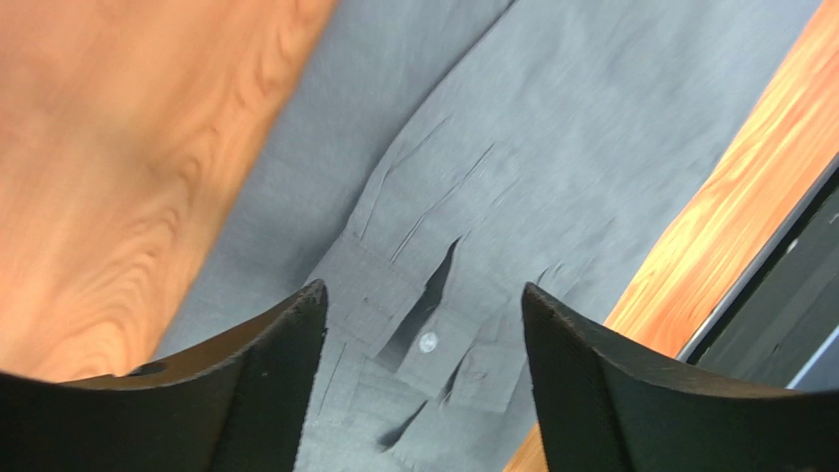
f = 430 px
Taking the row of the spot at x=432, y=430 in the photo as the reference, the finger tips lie above it.
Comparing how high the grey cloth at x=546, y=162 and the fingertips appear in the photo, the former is higher.
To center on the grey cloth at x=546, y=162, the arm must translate right.
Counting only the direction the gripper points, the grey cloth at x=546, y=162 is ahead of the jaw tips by 0.13 m.
